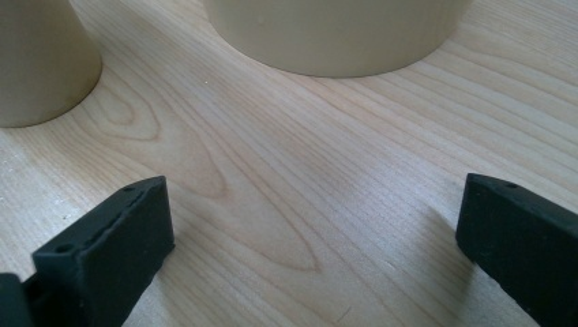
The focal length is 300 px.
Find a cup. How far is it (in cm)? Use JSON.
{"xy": [319, 37], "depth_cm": 10.9}
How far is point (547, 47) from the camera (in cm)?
13.6
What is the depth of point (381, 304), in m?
0.09
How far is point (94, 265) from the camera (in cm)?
5.4
